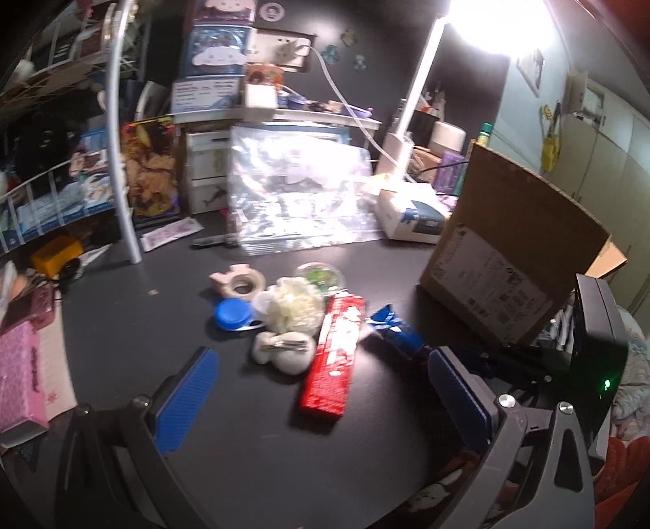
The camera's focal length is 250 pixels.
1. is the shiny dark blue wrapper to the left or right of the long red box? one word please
right
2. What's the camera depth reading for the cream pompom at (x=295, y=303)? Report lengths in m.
0.200 meters
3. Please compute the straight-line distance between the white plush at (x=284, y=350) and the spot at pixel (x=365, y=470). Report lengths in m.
0.107 meters
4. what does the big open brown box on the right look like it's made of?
cardboard
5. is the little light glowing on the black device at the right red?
no, the little light on that device is green.
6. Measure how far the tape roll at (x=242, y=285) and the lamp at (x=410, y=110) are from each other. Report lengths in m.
0.472 meters
